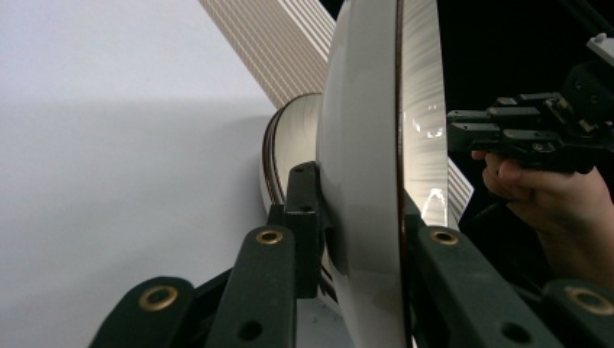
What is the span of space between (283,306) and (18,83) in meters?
0.172

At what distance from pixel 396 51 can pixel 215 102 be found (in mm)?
179

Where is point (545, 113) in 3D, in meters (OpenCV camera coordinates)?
(0.193, -0.049, 0.252)

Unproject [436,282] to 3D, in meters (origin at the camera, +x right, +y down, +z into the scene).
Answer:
(0.026, 0.021, 0.062)

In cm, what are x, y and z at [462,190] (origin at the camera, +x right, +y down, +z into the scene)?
(22.3, 2.3, 44.9)

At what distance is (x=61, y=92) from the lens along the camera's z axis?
0.156 m

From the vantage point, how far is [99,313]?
0.115m

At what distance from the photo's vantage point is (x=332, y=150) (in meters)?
0.082

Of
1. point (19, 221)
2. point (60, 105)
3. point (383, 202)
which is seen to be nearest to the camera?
point (383, 202)

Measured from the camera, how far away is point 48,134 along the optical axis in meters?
0.141

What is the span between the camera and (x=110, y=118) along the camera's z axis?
0.165m

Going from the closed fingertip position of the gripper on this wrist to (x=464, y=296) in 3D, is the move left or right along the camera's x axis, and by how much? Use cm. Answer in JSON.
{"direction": "right", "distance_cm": 1.8}

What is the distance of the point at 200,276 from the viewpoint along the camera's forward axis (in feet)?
0.482

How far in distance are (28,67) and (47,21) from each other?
0.042m

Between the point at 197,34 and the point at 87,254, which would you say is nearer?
the point at 87,254

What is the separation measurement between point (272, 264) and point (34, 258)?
0.104 m

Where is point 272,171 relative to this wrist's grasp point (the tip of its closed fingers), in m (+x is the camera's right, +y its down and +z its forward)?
(-0.028, -0.009, 0.056)

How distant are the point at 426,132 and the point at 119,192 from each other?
6.94 inches

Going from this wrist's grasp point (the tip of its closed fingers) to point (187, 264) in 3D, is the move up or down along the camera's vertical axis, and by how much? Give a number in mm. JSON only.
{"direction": "down", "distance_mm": 35}

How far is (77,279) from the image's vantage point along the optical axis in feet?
0.385

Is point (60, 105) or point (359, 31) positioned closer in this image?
point (359, 31)

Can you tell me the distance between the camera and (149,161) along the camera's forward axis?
0.165 m

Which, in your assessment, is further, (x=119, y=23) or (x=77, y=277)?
(x=119, y=23)

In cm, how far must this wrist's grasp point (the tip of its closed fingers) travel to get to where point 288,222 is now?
3.5

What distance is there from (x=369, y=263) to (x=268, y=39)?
0.312 m

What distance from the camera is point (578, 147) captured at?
228mm

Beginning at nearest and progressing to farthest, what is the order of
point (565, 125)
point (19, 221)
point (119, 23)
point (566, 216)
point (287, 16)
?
point (19, 221) < point (119, 23) < point (565, 125) < point (566, 216) < point (287, 16)
